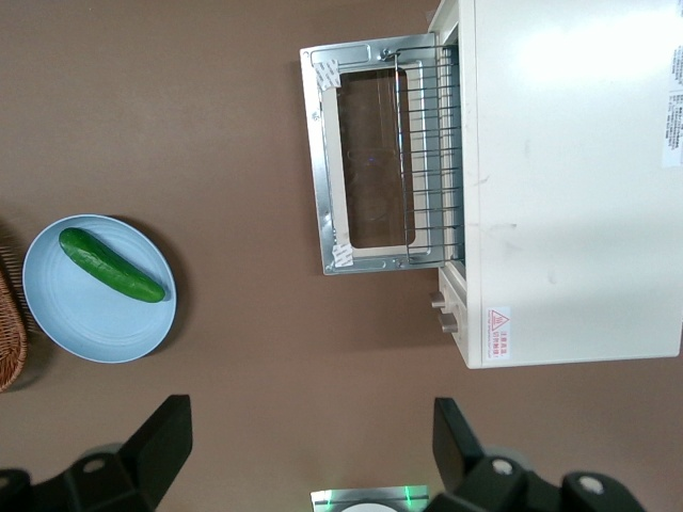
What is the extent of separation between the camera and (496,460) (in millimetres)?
96

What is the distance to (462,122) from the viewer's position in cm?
35.0

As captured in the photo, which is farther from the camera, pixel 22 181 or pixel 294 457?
pixel 294 457

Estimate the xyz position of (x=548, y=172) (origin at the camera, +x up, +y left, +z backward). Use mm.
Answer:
(73, -175, -355)

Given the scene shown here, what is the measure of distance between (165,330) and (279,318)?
166 mm

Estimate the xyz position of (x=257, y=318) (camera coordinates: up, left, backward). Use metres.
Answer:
(-0.093, 0.133, -0.619)

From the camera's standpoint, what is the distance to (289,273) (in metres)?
0.602

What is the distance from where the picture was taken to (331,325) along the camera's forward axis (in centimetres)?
62.0

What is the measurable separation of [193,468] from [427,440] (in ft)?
1.292

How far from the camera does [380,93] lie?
54.2 centimetres

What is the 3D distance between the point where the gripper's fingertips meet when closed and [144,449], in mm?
66

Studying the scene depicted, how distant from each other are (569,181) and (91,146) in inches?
23.30

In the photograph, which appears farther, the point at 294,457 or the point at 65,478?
the point at 294,457

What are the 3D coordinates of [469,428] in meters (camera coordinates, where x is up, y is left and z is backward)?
(-0.047, -0.034, -0.113)

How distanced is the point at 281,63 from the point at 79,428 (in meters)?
0.660

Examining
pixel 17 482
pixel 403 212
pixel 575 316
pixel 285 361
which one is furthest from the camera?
pixel 285 361

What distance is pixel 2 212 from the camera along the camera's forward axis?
589mm

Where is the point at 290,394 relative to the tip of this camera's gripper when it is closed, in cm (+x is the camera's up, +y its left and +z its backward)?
(-16.4, 7.8, -49.3)

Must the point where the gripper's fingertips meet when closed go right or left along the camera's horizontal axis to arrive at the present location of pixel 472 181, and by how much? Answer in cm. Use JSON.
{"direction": "right", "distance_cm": 12.0}

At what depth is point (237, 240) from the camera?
59.2cm

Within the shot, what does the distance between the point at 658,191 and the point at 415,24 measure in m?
0.346

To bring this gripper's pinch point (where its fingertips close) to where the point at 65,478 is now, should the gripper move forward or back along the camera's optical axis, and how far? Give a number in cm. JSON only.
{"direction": "back", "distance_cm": 6.4}

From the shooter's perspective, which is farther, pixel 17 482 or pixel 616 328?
pixel 616 328

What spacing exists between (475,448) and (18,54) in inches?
27.92

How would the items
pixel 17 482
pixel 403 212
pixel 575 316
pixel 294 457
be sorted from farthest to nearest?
pixel 294 457
pixel 403 212
pixel 575 316
pixel 17 482

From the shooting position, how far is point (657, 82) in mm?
334

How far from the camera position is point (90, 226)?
0.581 metres
